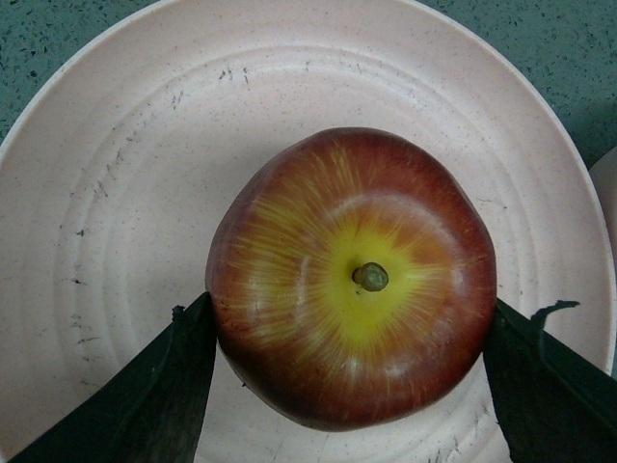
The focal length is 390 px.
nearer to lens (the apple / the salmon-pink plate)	the apple
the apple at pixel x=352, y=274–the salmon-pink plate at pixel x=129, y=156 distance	10.6 cm
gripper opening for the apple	6.9 cm
